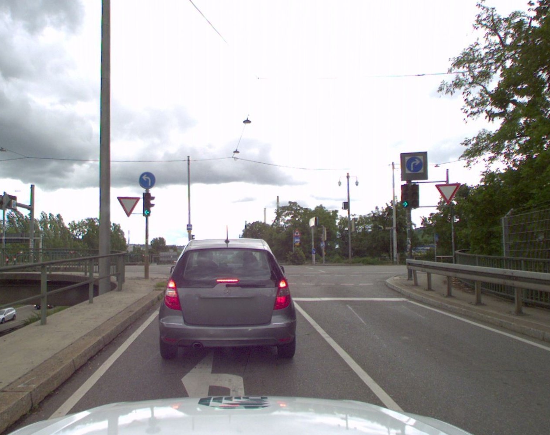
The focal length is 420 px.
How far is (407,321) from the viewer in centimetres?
813

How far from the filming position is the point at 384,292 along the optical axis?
1307 centimetres

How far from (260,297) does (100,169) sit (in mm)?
8138

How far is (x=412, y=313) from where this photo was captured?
9135 millimetres

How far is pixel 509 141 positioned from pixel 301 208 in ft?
185

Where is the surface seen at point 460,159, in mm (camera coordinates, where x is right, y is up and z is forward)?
(8619, 2669, 21409)

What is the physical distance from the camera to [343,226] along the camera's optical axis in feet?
194

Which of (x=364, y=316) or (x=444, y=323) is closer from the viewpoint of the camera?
(x=444, y=323)

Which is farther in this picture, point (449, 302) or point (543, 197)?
point (543, 197)

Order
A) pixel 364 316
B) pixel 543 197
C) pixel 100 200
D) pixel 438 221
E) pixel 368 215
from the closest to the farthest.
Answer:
pixel 364 316 → pixel 100 200 → pixel 543 197 → pixel 438 221 → pixel 368 215

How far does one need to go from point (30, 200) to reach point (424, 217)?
44815 millimetres

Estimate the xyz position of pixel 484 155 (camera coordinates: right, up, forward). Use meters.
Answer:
(9.91, 2.88, 21.89)

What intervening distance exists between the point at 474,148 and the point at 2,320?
4819 centimetres

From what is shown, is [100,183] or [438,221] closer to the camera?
[100,183]

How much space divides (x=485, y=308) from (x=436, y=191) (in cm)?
816

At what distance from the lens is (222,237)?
588 centimetres

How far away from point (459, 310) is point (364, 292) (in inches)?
152

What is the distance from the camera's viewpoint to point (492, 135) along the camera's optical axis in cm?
2026

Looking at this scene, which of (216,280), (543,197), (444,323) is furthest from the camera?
(543,197)

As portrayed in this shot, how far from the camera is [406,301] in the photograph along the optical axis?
1099 centimetres

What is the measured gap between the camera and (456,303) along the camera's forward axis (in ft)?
32.4

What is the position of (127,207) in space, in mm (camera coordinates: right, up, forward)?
(-5371, 363, 14784)

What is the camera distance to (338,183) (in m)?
30.3
